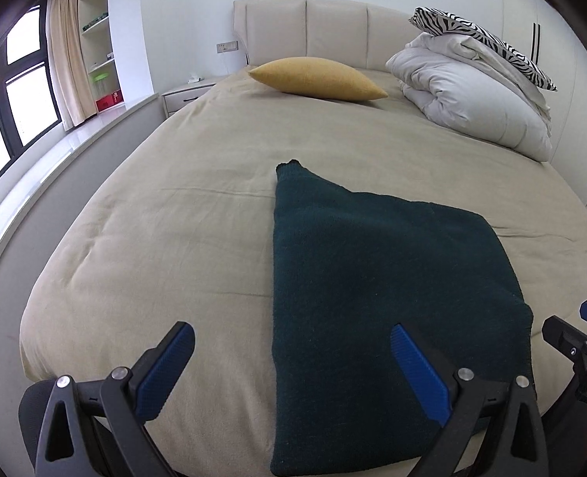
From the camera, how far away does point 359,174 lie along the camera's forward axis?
1.100 ft

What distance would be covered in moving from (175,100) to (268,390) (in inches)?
77.43

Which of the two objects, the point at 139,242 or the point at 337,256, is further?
the point at 139,242

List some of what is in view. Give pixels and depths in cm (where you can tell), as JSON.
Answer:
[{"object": "heaped white duvet", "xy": [474, 100]}, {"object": "dark green garment", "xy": [388, 279], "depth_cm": 17.9}, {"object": "wide bed", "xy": [182, 233], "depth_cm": 25.0}, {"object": "yellow cushion", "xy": [318, 79], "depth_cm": 59.5}]

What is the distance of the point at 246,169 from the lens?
33.8 cm

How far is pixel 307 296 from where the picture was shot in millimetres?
169

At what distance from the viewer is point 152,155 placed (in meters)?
0.402

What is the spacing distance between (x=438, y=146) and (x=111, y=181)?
2.283ft

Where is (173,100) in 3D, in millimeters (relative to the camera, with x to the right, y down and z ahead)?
(-915, -1083, 1447)

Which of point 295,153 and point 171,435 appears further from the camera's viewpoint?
point 295,153

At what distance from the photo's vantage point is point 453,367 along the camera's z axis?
6.5cm

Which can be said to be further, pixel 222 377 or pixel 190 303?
pixel 190 303

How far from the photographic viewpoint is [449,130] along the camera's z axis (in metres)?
0.550

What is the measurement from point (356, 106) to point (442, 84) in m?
0.292

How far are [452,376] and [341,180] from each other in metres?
0.291

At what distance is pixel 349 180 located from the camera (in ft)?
1.056

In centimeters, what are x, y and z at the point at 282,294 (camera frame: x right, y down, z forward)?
(-0.8, 4.1, 17.4)

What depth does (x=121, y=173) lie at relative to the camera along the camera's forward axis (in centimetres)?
36.4
